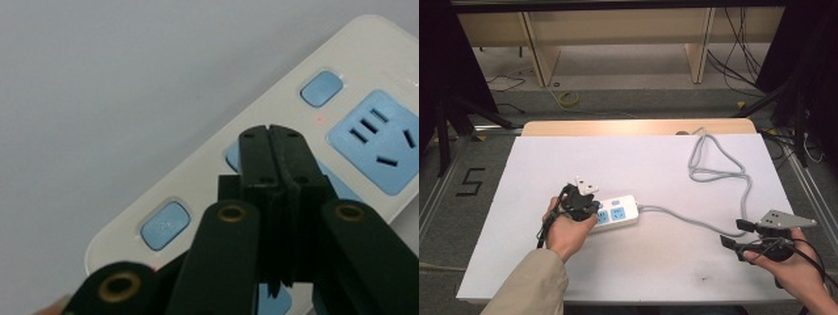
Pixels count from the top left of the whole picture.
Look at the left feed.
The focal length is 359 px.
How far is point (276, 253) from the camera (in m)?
0.080
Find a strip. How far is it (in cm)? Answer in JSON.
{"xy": [401, 88], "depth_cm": 15.2}
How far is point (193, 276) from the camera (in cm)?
5.6
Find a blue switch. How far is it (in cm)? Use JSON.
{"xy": [322, 86], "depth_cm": 15.4}
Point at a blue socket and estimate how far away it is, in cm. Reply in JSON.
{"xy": [385, 139], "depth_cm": 14.2}
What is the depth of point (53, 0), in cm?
22.7
